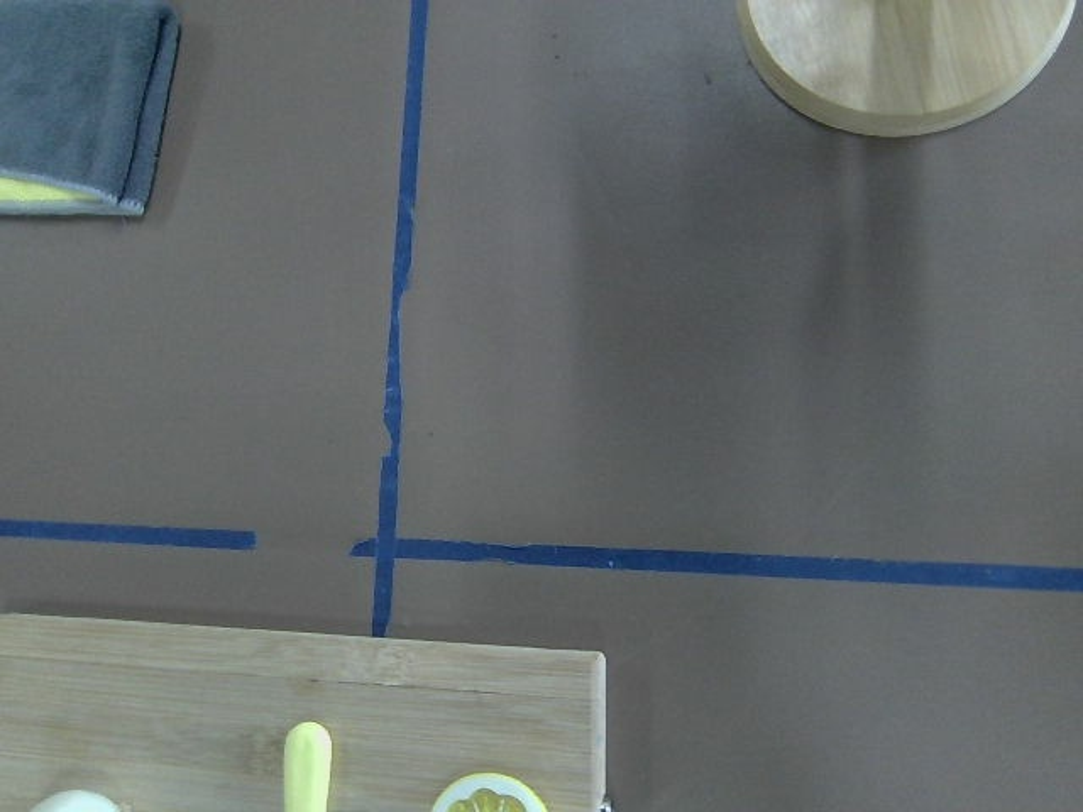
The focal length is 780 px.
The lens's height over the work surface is 0.37 m.
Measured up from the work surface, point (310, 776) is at 0.03 m.
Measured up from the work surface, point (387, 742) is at 0.02 m.
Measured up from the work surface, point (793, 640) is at 0.00 m.
